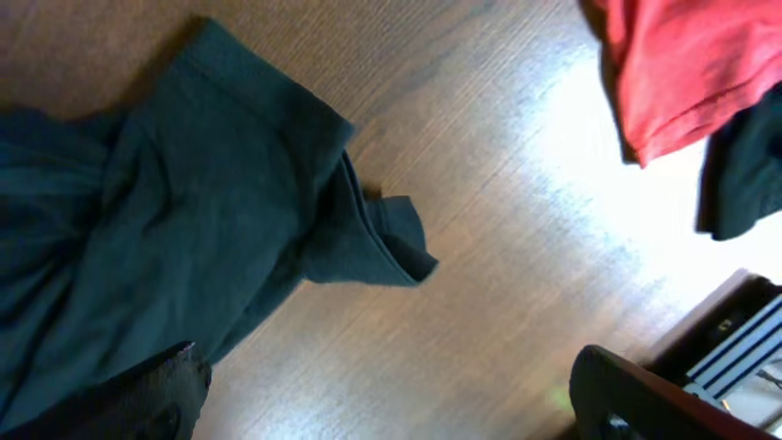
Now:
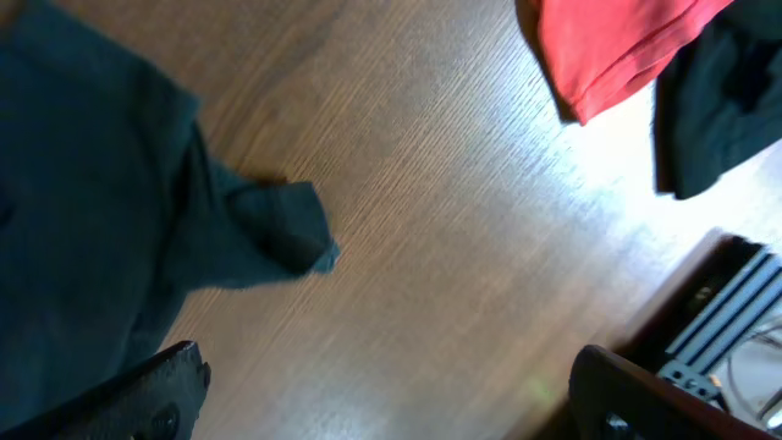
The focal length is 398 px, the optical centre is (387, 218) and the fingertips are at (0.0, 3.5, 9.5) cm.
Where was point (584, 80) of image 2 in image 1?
[650, 128]
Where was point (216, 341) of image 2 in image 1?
[295, 327]
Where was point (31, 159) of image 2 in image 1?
[195, 161]
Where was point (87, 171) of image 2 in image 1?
[243, 176]
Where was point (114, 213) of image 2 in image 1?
[262, 214]
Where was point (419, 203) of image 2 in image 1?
[490, 222]
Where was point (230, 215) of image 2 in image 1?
[374, 228]
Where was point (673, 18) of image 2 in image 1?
[738, 84]
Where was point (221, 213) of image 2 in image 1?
[370, 225]
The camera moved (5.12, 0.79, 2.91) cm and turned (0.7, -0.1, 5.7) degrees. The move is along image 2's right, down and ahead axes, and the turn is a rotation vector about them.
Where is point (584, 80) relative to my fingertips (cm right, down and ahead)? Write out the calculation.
Same point in image 1: (650, 128)
Lens distortion: small
With the camera's turn undone = (650, 128) rotated by (-0.7, 0.1, -5.7) degrees = (640, 107)
Parallax in x = 640 - 584 = 56 px
Pixels from centre = 640 - 387 = 253 px
Depth = (focal length × move right - pixels from centre × move ahead) / parallax = (398 × 5.12 - 253 × 2.91) / 56 = (2037.76 - 736.23) / 56 = 1301.53 / 56 = 23.2 cm
Right of the camera ≈ 11.6 cm
Down from the camera ≈ -8.2 cm
Offset = (right, down, depth) - fingertips = (11.6, -8.2, 23.2) - (0.0, 3.5, 9.5) = (11.6, -11.7, 13.7) cm
If I closed now, would that point be between the fingertips? no
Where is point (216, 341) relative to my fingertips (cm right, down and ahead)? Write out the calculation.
Same point in image 1: (295, 327)
Lens distortion: small
With the camera's turn undone = (295, 327) rotated by (-0.7, 0.1, -5.7) degrees = (307, 341)
Parallax in x = 307 - 216 = 91 px
Pixels from centre = 307 - 387 = -80 px
Depth = (focal length × move right - pixels from centre × move ahead) / parallax = (398 × 5.12 - (-80) × 2.91) / 91 = (2037.76 - (-232.8)) / 91 = 2270.56 / 91 = 25.0 cm
Right of the camera = (x - centre x) × depth / focal length = (216 - 387) × 25.0 / 398 = -10.7 cm
Down from the camera = (y - centre y) × depth / focal length = (341 - 218) × 25.0 / 398 = 7.7 cm
Offset = (right, down, depth) - fingertips = (-10.7, 7.7, 25.0) - (0.0, 3.5, 9.5) = (-10.7, 4.2, 15.5) cm
If I closed now, would that point be between the fingertips? no
